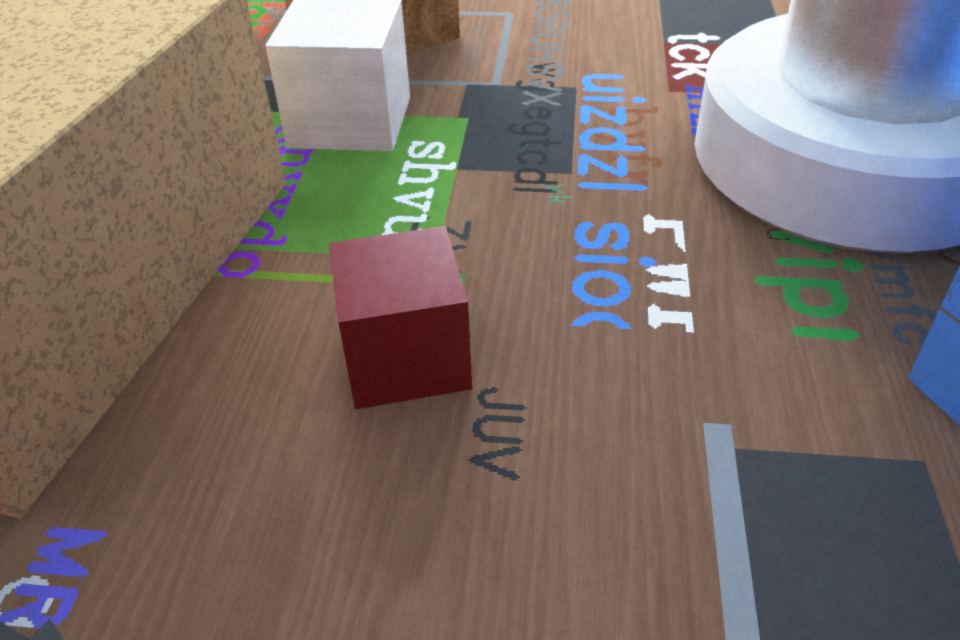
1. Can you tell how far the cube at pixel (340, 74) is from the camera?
Approx. 12.0 inches.
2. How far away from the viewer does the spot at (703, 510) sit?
Approx. 8.0 inches.
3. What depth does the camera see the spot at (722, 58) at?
Approx. 11.7 inches.
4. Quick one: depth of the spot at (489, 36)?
Approx. 15.5 inches.
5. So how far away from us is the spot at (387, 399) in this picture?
Approx. 9.0 inches.
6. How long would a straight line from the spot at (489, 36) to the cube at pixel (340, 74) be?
Approx. 4.4 inches.
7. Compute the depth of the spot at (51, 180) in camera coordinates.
Approx. 7.7 inches.
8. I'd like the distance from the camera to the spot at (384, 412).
Approx. 9.0 inches.
